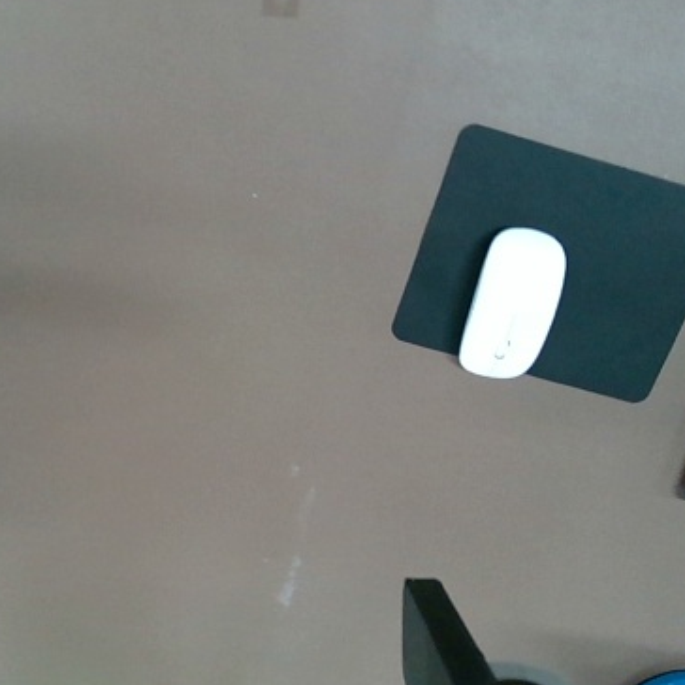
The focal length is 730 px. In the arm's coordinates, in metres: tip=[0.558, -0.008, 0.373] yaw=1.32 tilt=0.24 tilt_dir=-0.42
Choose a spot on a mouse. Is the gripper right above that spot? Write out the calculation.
Mouse: at (514, 309)
Spot straight below the gripper: (242, 236)
Error right in the image ~ 0.193 m
Error up in the image ~ -0.052 m
Image right, in the arm's axes = (cos(yaw), sin(yaw)) = (cos(1.32), sin(1.32)) = (0.248, 0.969)
Image up, in the arm's axes = (-sin(yaw), cos(yaw)) = (-0.969, 0.248)
Move = error right * image right + error up * image up = 0.193 * (0.248, 0.969) + (-0.052) * (-0.969, 0.248) = (0.098, 0.174) m
Target = tip + move = (0.558, -0.008) + (0.098, 0.174) = (0.656, 0.166) m
Distance to move = sqrt(0.098**2 + 0.174**2) = 0.200 m
Lined up (within 0.02 m)? 0.200 >= 0.02, so no
